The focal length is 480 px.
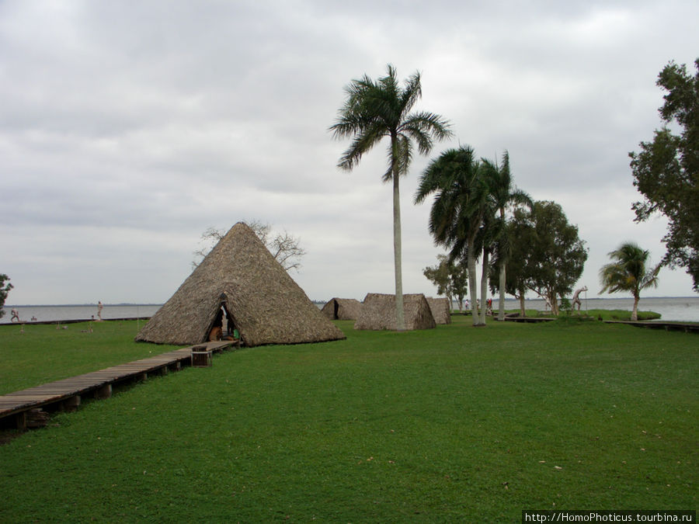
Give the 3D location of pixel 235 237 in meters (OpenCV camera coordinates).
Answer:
(-5.53, -1.21, 23.38)

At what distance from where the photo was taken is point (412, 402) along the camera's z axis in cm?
816

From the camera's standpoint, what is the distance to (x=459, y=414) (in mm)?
7301

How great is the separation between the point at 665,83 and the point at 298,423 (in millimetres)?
22747

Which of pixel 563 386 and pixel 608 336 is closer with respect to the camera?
pixel 563 386

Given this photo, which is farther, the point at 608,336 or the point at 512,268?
the point at 512,268

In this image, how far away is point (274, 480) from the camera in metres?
4.81

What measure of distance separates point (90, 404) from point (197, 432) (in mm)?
3175

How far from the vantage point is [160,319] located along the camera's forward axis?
813 inches

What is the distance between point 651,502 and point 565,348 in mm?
13203

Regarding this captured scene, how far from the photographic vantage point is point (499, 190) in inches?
1404

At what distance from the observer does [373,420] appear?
7066 mm

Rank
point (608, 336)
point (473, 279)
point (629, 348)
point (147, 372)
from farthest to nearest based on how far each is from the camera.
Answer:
point (473, 279), point (608, 336), point (629, 348), point (147, 372)

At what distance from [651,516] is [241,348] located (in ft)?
52.1

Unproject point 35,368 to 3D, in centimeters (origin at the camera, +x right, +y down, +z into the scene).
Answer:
(-828, 280, 1267)

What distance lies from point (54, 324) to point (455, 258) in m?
32.4

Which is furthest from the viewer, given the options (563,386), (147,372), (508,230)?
(508,230)

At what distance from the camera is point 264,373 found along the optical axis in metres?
12.0

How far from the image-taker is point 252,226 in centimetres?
5322

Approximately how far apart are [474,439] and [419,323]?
77.9 feet

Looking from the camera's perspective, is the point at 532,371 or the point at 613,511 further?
the point at 532,371

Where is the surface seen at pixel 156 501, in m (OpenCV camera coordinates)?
(-1.75, 2.18, 4.36)

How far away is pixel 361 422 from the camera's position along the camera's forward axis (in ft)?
22.8
